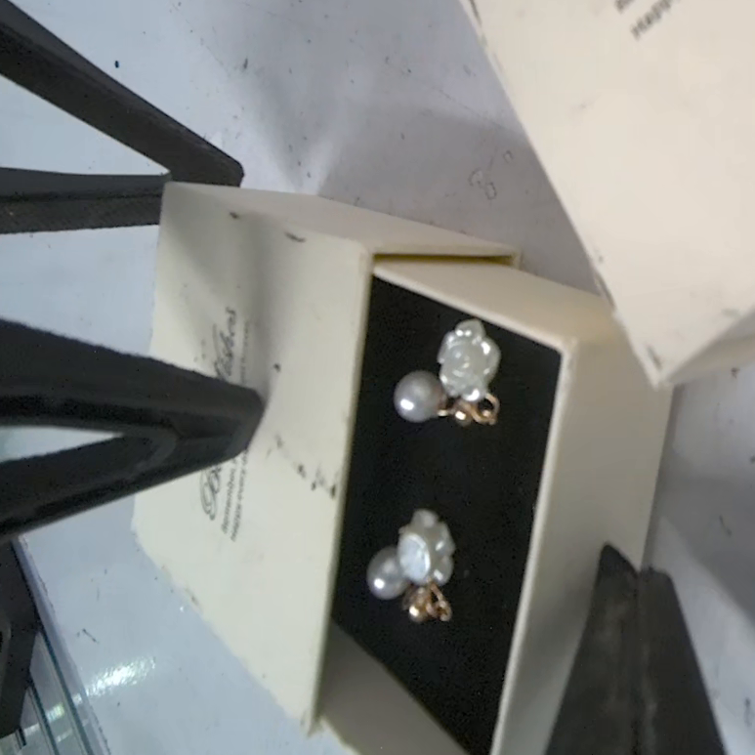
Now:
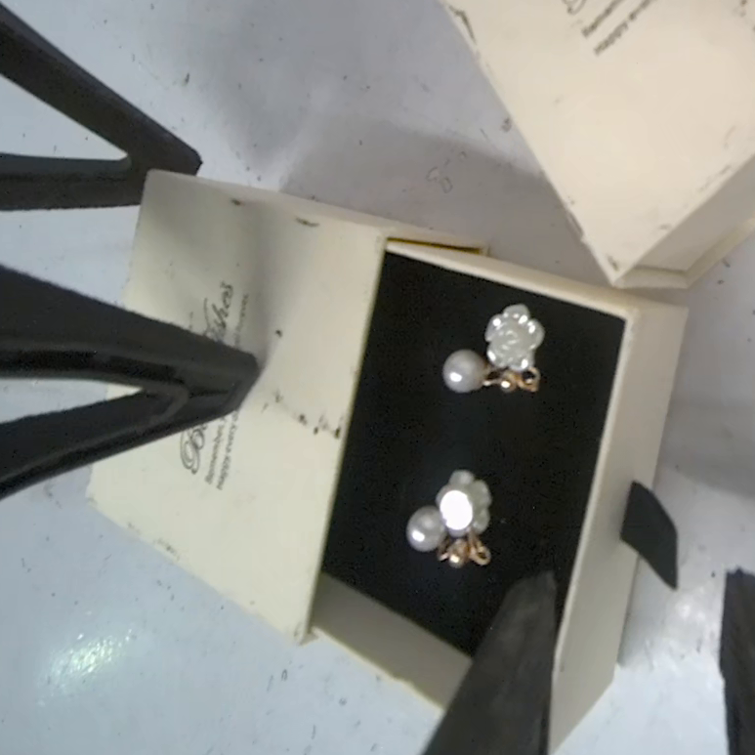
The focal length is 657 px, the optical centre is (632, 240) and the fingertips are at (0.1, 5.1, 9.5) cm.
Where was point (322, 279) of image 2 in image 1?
[313, 304]
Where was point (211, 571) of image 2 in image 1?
[228, 633]
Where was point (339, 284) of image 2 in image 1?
[328, 310]
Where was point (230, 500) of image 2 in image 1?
[242, 555]
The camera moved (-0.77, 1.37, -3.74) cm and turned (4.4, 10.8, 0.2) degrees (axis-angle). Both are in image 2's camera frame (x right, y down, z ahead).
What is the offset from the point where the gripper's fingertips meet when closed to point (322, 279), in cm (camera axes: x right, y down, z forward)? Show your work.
Match in image 1: (313, 304)
Lens distortion: small
Corrected for the turn = (313, 304) rotated by (-4.4, -10.8, -0.2) degrees = (138, 368)
Shift in x = 138 - 322 = -184 px
Pixels from centre = 138 - 632 = -494 px
Depth = (focal length * move right - pixels from centre * move ahead) / shift = (657 * (-0.77) - (-494) * (-3.74)) / (-184) = (-505.89 - 1847.56) / (-184) = -2353.45 / (-184) = 12.8 cm
Right of the camera = (x - centre x) * depth / focal length = (322 - 632) * 12.8 / 657 = -6.0 cm
Down from the camera = (y - centre y) * depth / focal length = (279 - 240) * 12.8 / 657 = 0.8 cm
From the fingertips = (right, down, depth) - fingertips = (-6.0, 0.8, 12.8) - (0.1, 5.1, 9.5) = (-6.1, -4.3, 3.3) cm
Between the fingers? no
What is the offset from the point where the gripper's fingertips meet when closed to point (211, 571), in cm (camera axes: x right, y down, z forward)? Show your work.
Match in image 1: (228, 633)
Lens distortion: small
Corrected for the turn = (228, 633) rotated by (-4.4, -10.8, -0.2) degrees = (2, 778)
Shift in x = 2 - 211 = -209 px
Pixels from centre = 2 - 632 = -630 px
Depth = (focal length * move right - pixels from centre * move ahead) / shift = (657 * (-0.77) - (-630) * (-3.74)) / (-209) = (-505.89 - 2356.2) / (-209) = -2862.09 / (-209) = 13.7 cm
Right of the camera: about -8.8 cm
Down from the camera: about 6.5 cm
From the fingertips = (right, down, depth) - fingertips = (-8.8, 6.5, 13.7) - (0.1, 5.1, 9.5) = (-8.9, 1.4, 4.2) cm
Between the fingers? no
